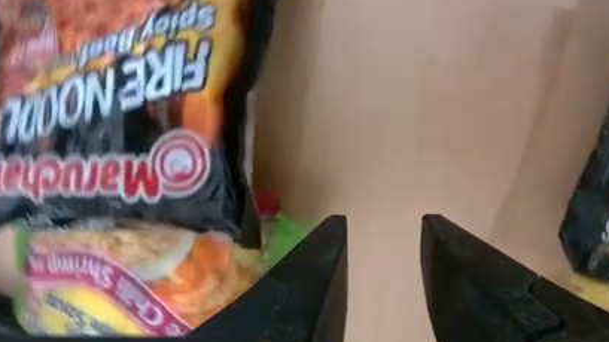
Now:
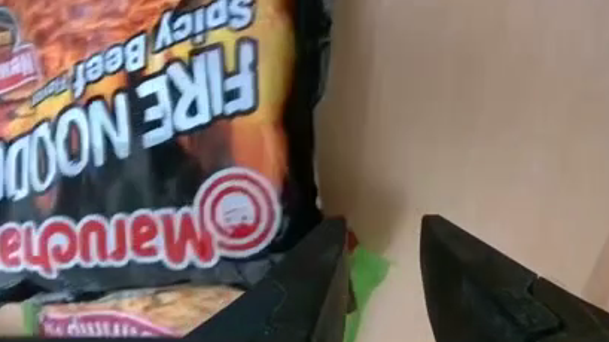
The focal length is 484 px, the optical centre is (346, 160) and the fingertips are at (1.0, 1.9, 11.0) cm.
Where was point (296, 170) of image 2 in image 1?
[227, 135]
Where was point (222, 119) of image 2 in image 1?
[179, 93]
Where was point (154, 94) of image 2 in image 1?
[134, 71]
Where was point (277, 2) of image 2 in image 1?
[233, 14]
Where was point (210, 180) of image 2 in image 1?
[163, 137]
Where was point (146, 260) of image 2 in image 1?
[108, 193]
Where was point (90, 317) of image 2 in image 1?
[65, 253]
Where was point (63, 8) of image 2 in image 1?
[81, 5]
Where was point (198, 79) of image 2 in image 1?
[167, 63]
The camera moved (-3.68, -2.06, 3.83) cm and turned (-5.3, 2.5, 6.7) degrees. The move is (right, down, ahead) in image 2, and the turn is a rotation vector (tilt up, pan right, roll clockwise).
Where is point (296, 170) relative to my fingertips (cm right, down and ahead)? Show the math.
Same point in image 1: (227, 135)
Lens distortion: small
With the camera's turn undone = (227, 135) rotated by (5.3, -2.5, -6.7) degrees = (199, 105)
Disparity in x = 199 − 296 = -97 px
Pixels from centre = 199 − 346 = -147 px
Depth = (focal length × move right − pixels from centre × move ahead) / disparity = (484 × (-3.68) − (-147) × 3.83) / (-97) = (-1781.12 − (-563.01)) / (-97) = -1218.11 / (-97) = 12.6 cm
Right of the camera = (x − centre x) × depth / focal length = (296 − 346) × 12.6 / 484 = -1.3 cm
Down from the camera = (y − centre y) × depth / focal length = (170 − 160) × 12.6 / 484 = 0.3 cm
From the fingertips = (right, down, depth) − fingertips = (-1.3, 0.3, 12.6) − (1.0, 1.9, 11.0) = (-2.3, -1.6, 1.6) cm
Between the fingers? no
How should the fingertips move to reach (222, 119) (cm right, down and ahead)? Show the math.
Same point in image 1: (179, 93)
Lens distortion: small
With the camera's turn undone = (179, 93) rotated by (5.3, -2.5, -6.7) degrees = (143, 67)
Disparity in x = 143 − 222 = -79 px
Pixels from centre = 143 − 346 = -203 px
Depth = (focal length × move right − pixels from centre × move ahead) / disparity = (484 × (-3.68) − (-203) × 3.83) / (-79) = (-1781.12 − (-777.49)) / (-79) = -1003.63 / (-79) = 12.7 cm
Right of the camera = (x − centre x) × depth / focal length = (222 − 346) × 12.7 / 484 = -3.3 cm
Down from the camera = (y − centre y) × depth / focal length = (119 − 160) × 12.7 / 484 = -1.1 cm
From the fingertips = (right, down, depth) − fingertips = (-3.3, -1.1, 12.7) − (1.0, 1.9, 11.0) = (-4.3, -3.0, 1.7) cm
Between the fingers? no
